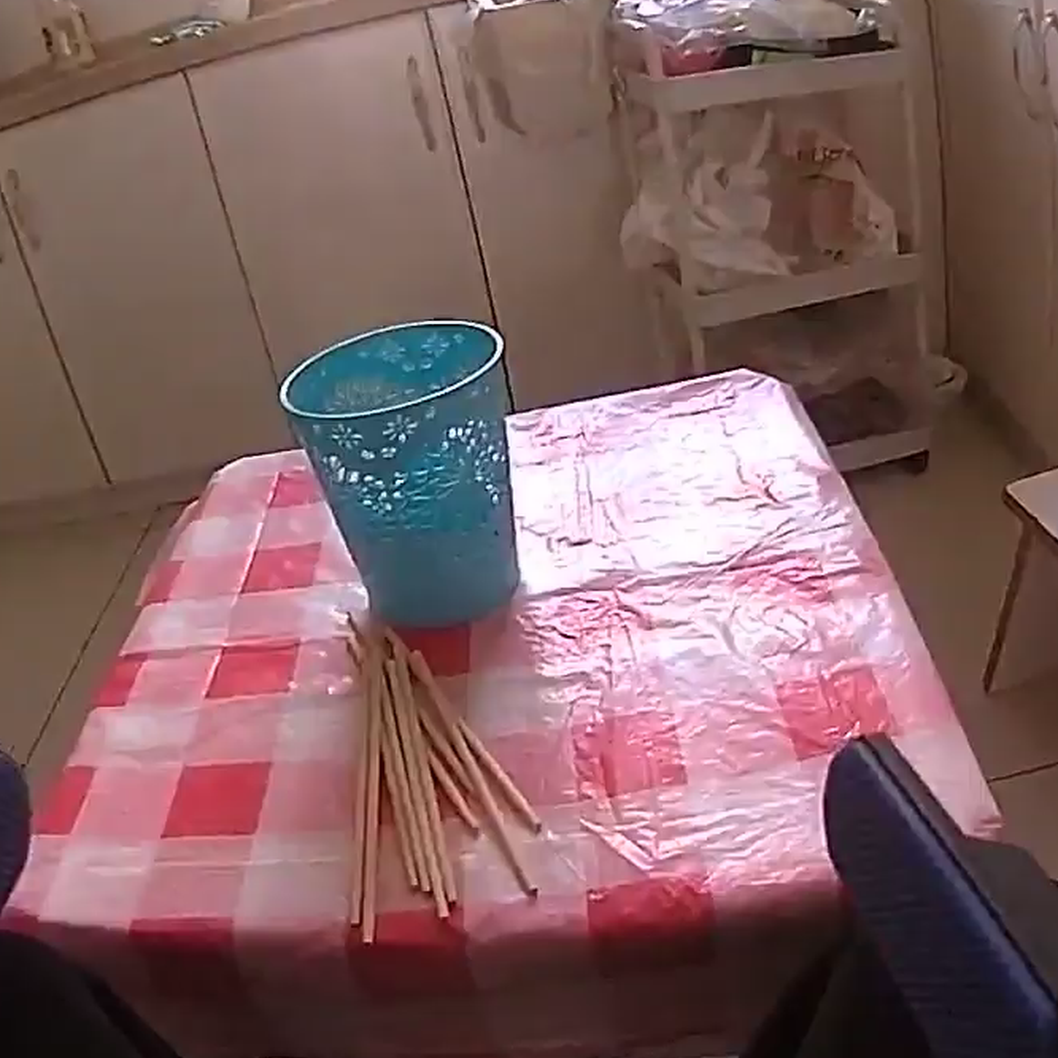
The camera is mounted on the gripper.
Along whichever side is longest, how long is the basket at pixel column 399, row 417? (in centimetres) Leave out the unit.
19.4
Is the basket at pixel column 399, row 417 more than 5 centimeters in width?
Yes
